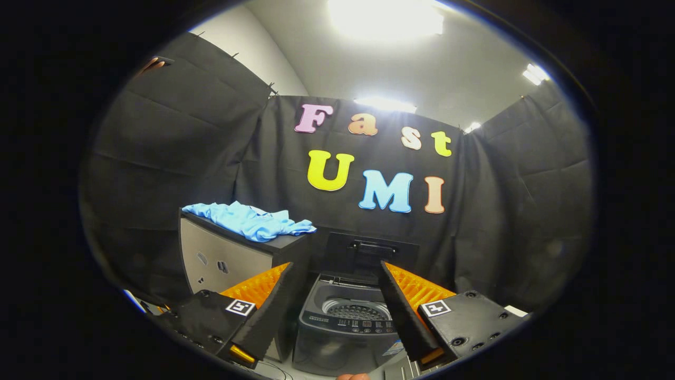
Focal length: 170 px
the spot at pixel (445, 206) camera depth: 113.4 cm
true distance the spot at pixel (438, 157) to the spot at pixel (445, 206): 46.0 cm
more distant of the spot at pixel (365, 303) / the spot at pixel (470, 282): the spot at pixel (470, 282)
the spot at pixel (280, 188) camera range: 112.5 cm
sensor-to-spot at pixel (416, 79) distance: 185.9 cm
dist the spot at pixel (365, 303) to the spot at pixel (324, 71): 309.0 cm
